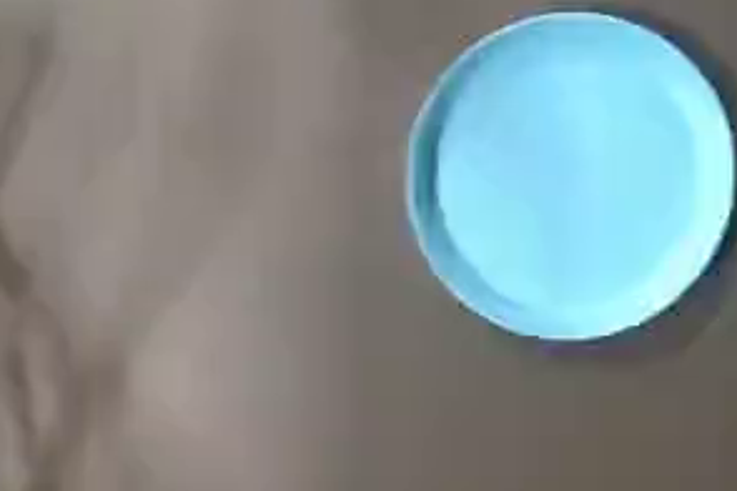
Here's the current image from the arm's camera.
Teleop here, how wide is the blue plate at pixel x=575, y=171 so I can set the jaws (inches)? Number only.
7.3

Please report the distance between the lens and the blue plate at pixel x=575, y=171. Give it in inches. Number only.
22.3

